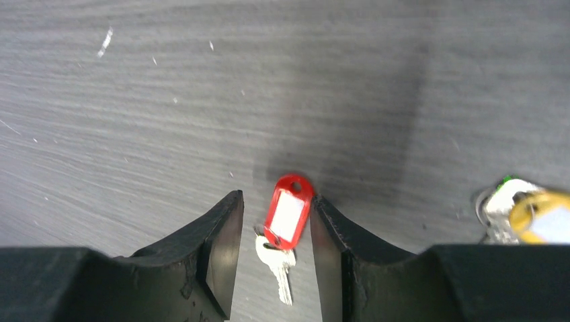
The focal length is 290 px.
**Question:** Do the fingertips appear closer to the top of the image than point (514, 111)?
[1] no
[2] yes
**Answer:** 1

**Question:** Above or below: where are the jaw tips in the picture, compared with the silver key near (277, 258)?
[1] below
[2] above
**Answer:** 2

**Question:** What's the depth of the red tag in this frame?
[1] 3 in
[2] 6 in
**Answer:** 2

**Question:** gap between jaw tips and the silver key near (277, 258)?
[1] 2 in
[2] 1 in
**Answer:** 1

